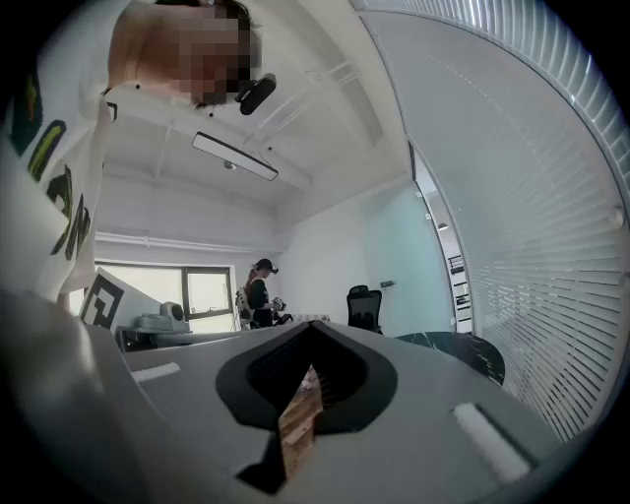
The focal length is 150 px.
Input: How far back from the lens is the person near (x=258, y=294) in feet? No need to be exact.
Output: 5 feet
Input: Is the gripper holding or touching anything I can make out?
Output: A flat piece with a brown, wood-like pattern appears at the dark opening in front of the camera, but it isn't clear whether the gripper is actually holding it.
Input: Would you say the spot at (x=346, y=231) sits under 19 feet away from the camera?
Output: Yes
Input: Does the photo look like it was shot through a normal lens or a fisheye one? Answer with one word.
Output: Fisheye
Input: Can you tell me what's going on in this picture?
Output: It's a wide, distorted view of a bright white office-like room, with a person in a white top leaning in close on the left, another person in dark clothes and a cap near the windows, and a black office chair in the background.
